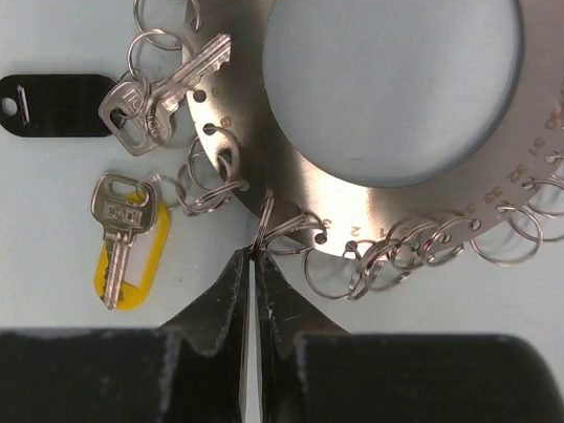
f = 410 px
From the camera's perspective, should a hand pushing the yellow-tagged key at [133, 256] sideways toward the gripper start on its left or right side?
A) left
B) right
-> A)
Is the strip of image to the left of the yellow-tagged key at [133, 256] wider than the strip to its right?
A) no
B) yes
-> A)
